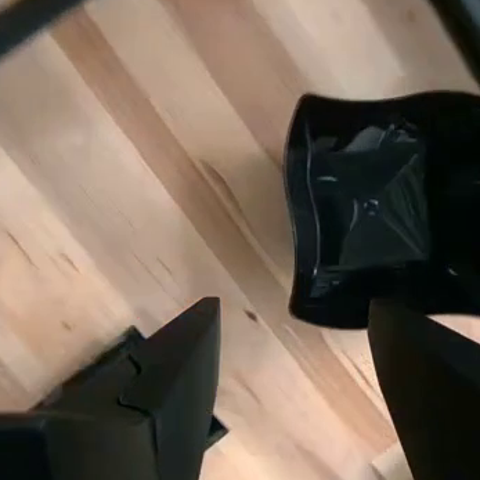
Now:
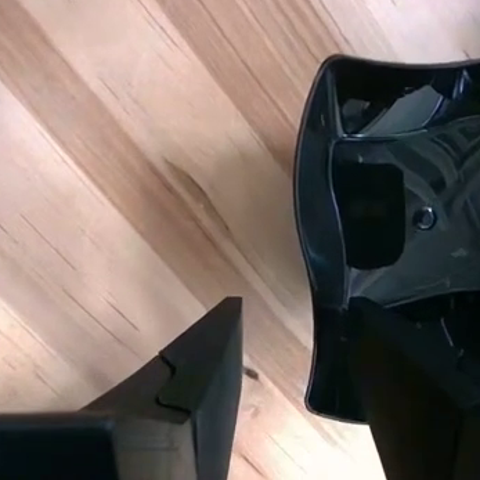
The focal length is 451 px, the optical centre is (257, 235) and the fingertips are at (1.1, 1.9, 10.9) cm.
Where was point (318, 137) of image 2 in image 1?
[299, 152]
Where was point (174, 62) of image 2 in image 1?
[211, 100]
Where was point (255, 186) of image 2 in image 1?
[258, 179]
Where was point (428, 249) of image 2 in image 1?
[376, 231]
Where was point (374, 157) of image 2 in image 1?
[338, 164]
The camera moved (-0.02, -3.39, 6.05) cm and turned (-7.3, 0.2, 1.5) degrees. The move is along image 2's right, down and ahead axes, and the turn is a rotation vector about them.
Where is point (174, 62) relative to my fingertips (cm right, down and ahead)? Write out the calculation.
Match in image 1: (211, 100)
Lens distortion: small
Corrected for the turn = (211, 100) rotated by (7.3, -0.2, -1.5) degrees = (203, 36)
Disparity in x = 203 - 174 = 29 px
Pixels from centre = 203 - 257 = -54 px
Depth = (focal length * move right - pixels from centre * move ahead) / disparity = (451 * (-0.02) - (-54) * 6.05) / 29 = (-9.02 - (-326.7)) / 29 = 317.68 / 29 = 11.0 cm
Right of the camera = (x - centre x) * depth / focal length = (174 - 257) * 11.0 / 451 = -2.0 cm
Down from the camera = (y - centre y) * depth / focal length = (62 - 235) * 11.0 / 451 = -4.2 cm
From the fingertips = (right, down, depth) - fingertips = (-2.0, -4.2, 11.0) - (1.1, 1.9, 10.9) = (-3.1, -6.1, 0.1) cm
Is that point where the fingertips would close? no
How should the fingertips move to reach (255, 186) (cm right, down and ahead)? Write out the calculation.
Match in image 1: (258, 179)
Lens distortion: small
Corrected for the turn = (258, 179) rotated by (7.3, -0.2, -1.5) degrees = (254, 119)
Disparity in y = 119 - 186 = -67 px
Pixels from centre = 119 - 235 = -116 px
Depth = (focal length * move down - pixels from centre * move ahead) / disparity = (451 * (-3.39) - (-116) * 6.05) / (-67) = (-1528.89 - (-701.8)) / (-67) = -827.09 / (-67) = 12.3 cm
Right of the camera = (x - centre x) * depth / focal length = (255 - 257) * 12.3 / 451 = -0.1 cm
Down from the camera = (y - centre y) * depth / focal length = (186 - 235) * 12.3 / 451 = -1.3 cm
From the fingertips = (right, down, depth) - fingertips = (-0.1, -1.3, 12.3) - (1.1, 1.9, 10.9) = (-1.2, -3.2, 1.4) cm
Is that point where the fingertips would close? no
